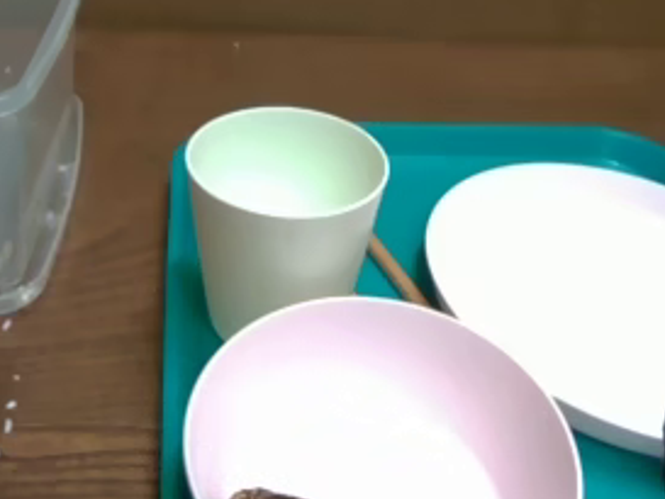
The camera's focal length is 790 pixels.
- The white plate at 639,298 is where the teal tray at 439,154 has to end up. Which way does it move, left or right?
- right
- The cup stays put; if you carried the teal tray at 439,154 there, would you move it right or left across the image?
- left
- Along the camera's axes, how far is it from the bowl at 364,410 to the cup at 286,166 in each of left/right, up/down and forward/back?
- left 1.1 in / up 3.4 in / forward 1.8 in
- With respect to the picture, does the teal tray at 439,154 head down or up to reach the white plate at 639,298?
- down
- Looking at the gripper camera image, is the cup wider than 5 in? Reply YES or NO.
- NO
